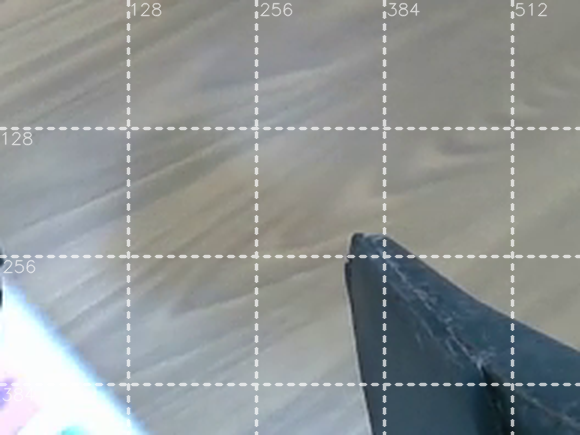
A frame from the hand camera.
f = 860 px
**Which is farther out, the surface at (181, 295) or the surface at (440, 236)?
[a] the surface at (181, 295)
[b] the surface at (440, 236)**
b

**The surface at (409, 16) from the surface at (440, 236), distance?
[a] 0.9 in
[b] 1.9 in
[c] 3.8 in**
c

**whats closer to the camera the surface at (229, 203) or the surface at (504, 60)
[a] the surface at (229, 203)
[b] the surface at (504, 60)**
a

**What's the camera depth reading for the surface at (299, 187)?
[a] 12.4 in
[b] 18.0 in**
a

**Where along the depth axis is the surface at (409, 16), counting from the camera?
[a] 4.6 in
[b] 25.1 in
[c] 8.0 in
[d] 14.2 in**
d

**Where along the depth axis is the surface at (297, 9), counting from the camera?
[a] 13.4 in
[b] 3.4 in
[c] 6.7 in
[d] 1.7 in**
a

